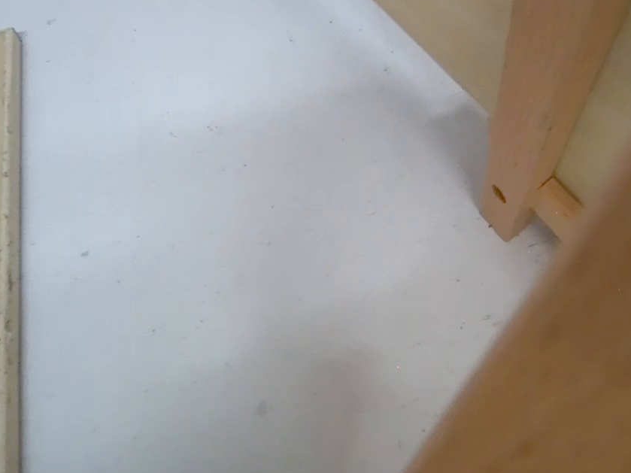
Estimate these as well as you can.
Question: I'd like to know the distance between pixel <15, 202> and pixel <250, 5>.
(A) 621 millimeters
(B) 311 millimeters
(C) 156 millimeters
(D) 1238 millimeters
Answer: (C)

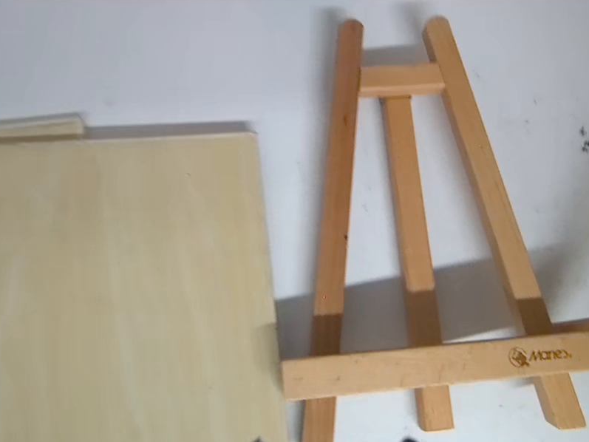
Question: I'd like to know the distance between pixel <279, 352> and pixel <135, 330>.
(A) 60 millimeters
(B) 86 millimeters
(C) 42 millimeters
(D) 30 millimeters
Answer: (B)

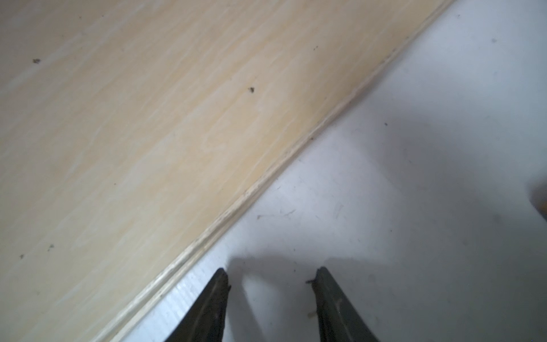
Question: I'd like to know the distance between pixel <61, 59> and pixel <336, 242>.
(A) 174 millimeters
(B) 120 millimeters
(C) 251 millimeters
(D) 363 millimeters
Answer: (A)

